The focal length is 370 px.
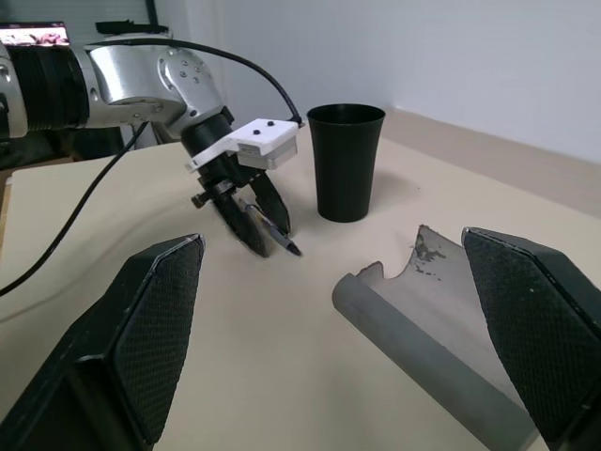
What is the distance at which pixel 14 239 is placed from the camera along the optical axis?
0.400m

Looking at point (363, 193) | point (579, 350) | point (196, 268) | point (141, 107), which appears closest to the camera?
point (579, 350)

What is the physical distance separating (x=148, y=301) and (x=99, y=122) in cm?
26.5

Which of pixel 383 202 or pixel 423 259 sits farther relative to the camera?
pixel 383 202

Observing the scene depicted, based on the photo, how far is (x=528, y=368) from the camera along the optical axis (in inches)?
2.86

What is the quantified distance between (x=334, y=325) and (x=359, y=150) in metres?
0.177

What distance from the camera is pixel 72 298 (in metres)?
0.317

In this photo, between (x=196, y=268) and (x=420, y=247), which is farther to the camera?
(x=420, y=247)

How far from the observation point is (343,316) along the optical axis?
0.293 meters

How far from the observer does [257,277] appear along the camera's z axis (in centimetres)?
33.6

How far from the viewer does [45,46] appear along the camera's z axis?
257 millimetres

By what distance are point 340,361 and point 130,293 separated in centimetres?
21.8

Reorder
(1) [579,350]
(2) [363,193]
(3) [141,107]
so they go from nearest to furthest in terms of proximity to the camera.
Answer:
1. (1) [579,350]
2. (3) [141,107]
3. (2) [363,193]

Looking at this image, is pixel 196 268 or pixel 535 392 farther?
pixel 196 268

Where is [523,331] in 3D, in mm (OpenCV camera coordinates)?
(46, 21, 74)

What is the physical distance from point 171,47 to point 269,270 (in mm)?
212

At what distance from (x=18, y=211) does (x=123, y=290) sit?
0.507 m

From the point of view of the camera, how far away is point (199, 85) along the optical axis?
1.051 feet

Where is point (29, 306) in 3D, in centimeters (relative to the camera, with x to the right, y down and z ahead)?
(-22.6, 7.0, 31.0)

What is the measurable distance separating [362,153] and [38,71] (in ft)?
0.899

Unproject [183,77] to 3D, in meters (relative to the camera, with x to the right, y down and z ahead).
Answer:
(-0.094, -0.124, 0.310)

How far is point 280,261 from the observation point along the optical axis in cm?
35.6

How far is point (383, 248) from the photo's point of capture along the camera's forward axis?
1.221 ft
